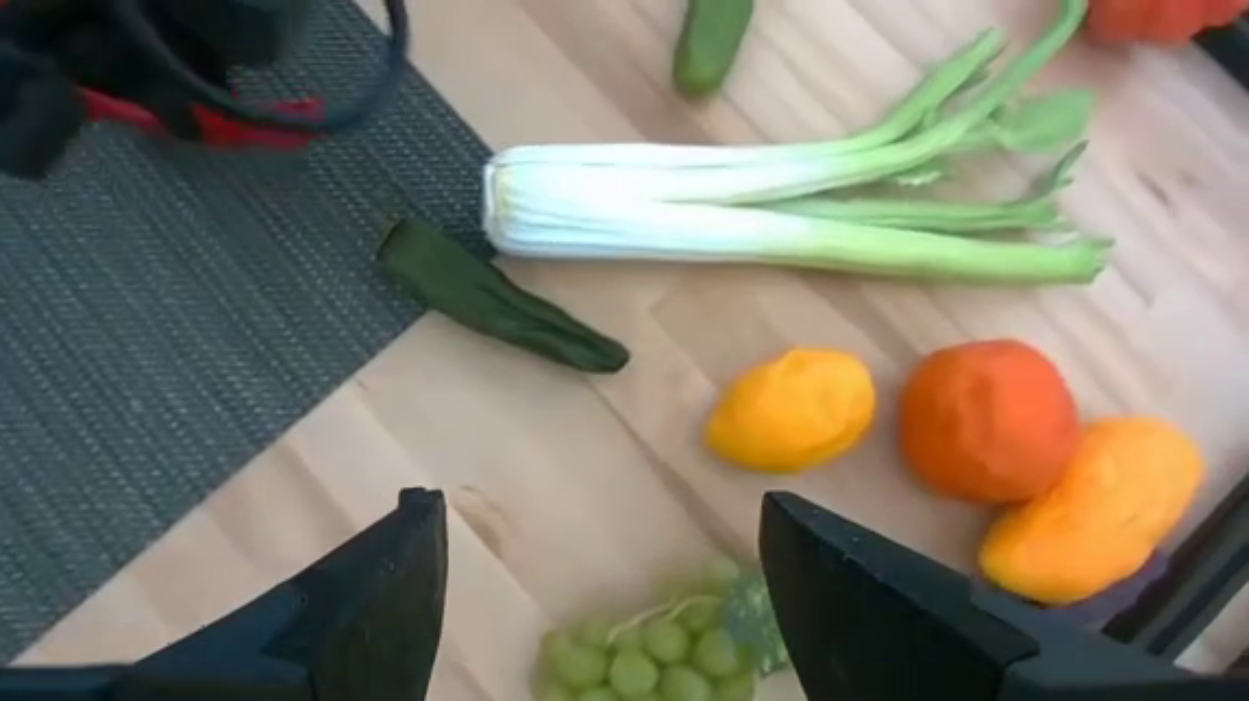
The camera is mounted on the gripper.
What is the longest measurement of the dark green pepper? In cm, please. ~12.1 centimetres
which one closer to camera, the orange or the leek? the orange
Need to know how long the lemon is before moving on. In cm, please. ~8.0 centimetres
What would you say the width of the lemon is? In cm, please. ~5.2 centimetres
How wide should I open the fingers to get around the dark green pepper? In cm, please. ~2.6 centimetres
